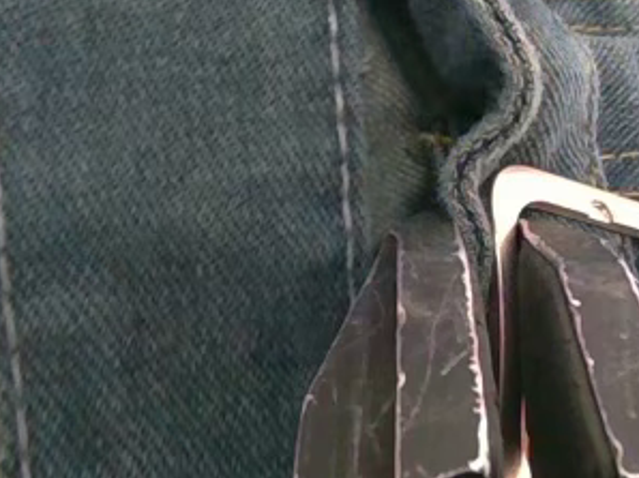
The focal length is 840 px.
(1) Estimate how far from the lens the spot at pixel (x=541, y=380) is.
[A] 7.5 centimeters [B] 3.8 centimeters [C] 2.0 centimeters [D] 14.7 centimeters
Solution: [A] 7.5 centimeters
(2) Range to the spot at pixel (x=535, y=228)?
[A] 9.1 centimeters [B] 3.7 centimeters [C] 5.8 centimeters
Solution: [A] 9.1 centimeters
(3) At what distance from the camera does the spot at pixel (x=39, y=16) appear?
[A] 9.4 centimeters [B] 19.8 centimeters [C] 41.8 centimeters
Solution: [A] 9.4 centimeters
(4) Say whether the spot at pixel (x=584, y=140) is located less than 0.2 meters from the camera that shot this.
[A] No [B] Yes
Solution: [B] Yes
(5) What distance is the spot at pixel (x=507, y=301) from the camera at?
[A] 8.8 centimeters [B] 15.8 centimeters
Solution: [A] 8.8 centimeters
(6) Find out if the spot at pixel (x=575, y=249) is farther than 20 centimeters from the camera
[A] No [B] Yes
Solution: [A] No
